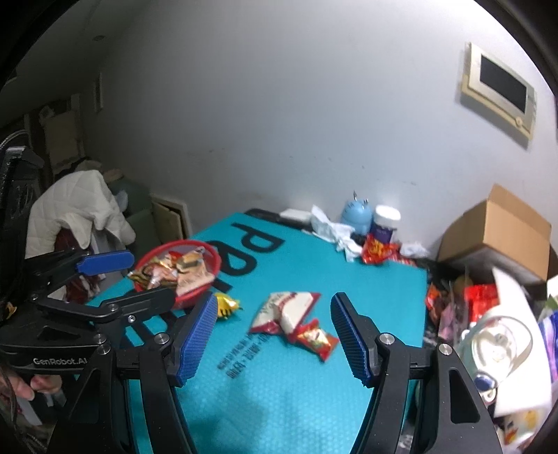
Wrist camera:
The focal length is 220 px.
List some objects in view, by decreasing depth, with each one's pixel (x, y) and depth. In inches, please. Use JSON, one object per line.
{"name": "crumpled white tissue", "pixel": [339, 234], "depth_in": 20.1}
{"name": "blue container", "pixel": [357, 213], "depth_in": 19.7}
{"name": "red snack packet", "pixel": [397, 257], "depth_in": 18.8}
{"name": "red snack packet", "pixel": [374, 252], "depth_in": 17.9}
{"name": "crumpled white tissue", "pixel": [415, 250], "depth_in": 17.6}
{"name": "red plastic basket", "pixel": [212, 261], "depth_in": 15.9}
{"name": "red snack packet", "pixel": [433, 293], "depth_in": 14.2}
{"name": "yellow snack packet", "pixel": [226, 305], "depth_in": 12.6}
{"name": "red snack packet", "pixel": [284, 312], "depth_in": 11.8}
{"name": "red snack packet", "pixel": [314, 338], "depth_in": 11.0}

